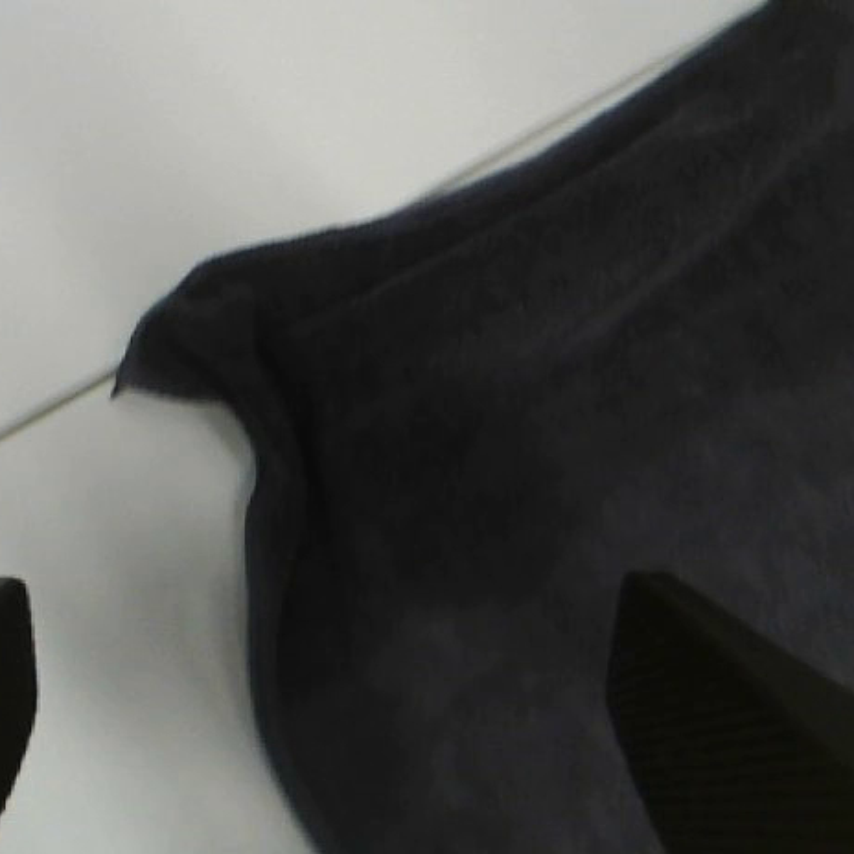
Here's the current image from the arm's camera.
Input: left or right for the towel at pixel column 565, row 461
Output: Pretty sure it's right.
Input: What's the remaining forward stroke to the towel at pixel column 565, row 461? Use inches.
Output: Approximately 5.5 inches.
